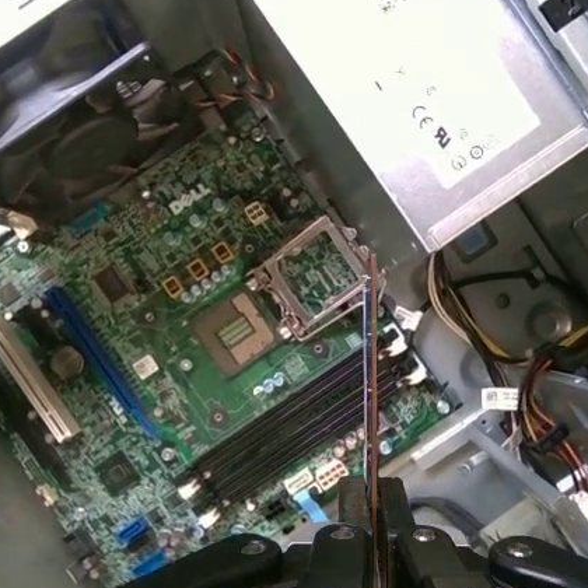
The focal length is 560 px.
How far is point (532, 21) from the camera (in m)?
0.198
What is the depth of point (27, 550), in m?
0.310
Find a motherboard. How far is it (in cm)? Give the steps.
Pixel: (158, 352)
Edge pixels: (22, 468), (364, 257)
Apparent size = √((364 − 22)² + (468 − 257)²) = 402 px
Actual size ≈ 24.9 cm
Depth = focal length × actual size / apparent size = 560 × 24.9 / 402 = 34.7 cm
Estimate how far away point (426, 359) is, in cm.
35.3
